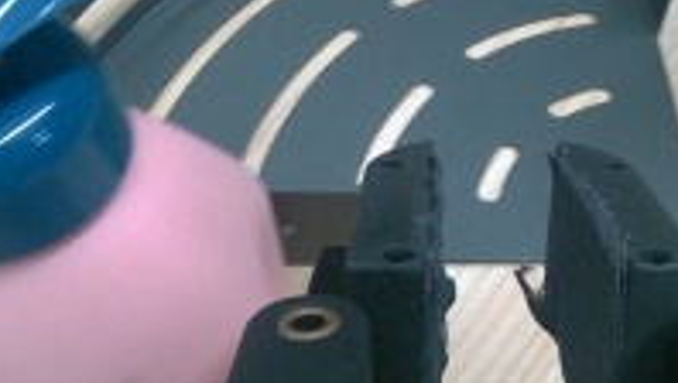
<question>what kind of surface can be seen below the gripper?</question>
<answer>it looks like a light wooden surface with visible grain.</answer>
<question>Find the difference in distance from the camera, the spot at pixel x=148, y=90 versus the spot at pixel x=333, y=347. Answer in a sentence.</question>
<answer>The range offset of the spot at pixel x=148, y=90 beyond the spot at pixel x=333, y=347 is 21.0 cm.</answer>
<question>How far into the scene is the spot at pixel x=429, y=90, counting from the camera? Answer in a sentence.</question>
<answer>The camera's distance to the spot at pixel x=429, y=90 comes out to 27.2 cm.</answer>
<question>The spot at pixel x=162, y=15 or the spot at pixel x=529, y=227, which one's closer? Answer in a sentence.</question>
<answer>The nearer to the camera, of the spot at pixel x=529, y=227 and the spot at pixel x=162, y=15, is the spot at pixel x=529, y=227.</answer>
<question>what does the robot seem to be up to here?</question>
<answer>maybe reaching with an open, empty gripper</answer>
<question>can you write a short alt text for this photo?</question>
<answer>a dark open gripper beside a pink object with a blue top, in front of a dark grey slotted panel.</answer>
<question>Estimate the distance between the camera and the pink bottle at x=66, y=271. Answer in a sentence.</question>
<answer>Measured from the camera, the pink bottle at x=66, y=271 is 12.0 cm away.</answer>
